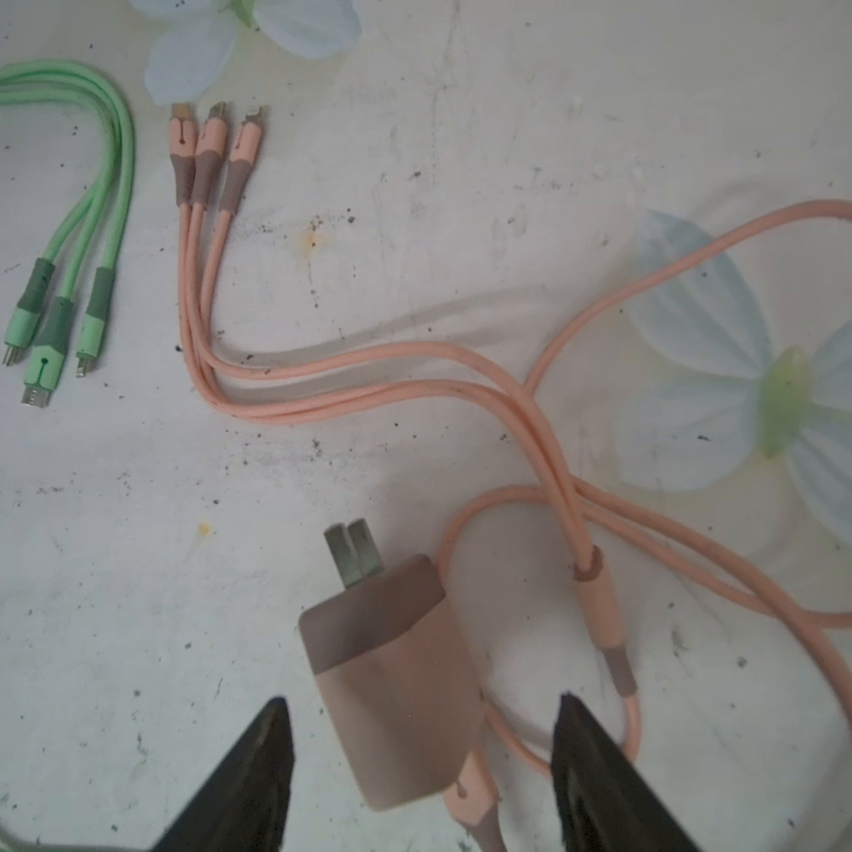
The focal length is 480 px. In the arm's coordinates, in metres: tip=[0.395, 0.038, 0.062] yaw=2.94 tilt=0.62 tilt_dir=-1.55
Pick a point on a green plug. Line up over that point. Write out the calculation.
Green plug: pixel (49, 347)
Where the gripper would land: (436, 689)
Error right in the picture ~ -0.149 m
Error up in the picture ~ 0.095 m
Picture right, in the arm's axes = (cos(yaw), sin(yaw)) = (cos(2.94), sin(2.94)) = (-0.980, 0.200)
Picture up, in the arm's axes = (-sin(yaw), cos(yaw)) = (-0.200, -0.980)
Move = error right * picture right + error up * picture up = -0.149 * (-0.980, 0.200) + 0.095 * (-0.200, -0.980) = (0.127, -0.123) m
Goal = tip + move = (0.395, 0.038) + (0.127, -0.123) = (0.522, -0.085) m
Distance to move = sqrt(0.127**2 + (-0.123)**2) = 0.177 m
Lined up already (within 0.02 m)? 0.177 >= 0.02, so no
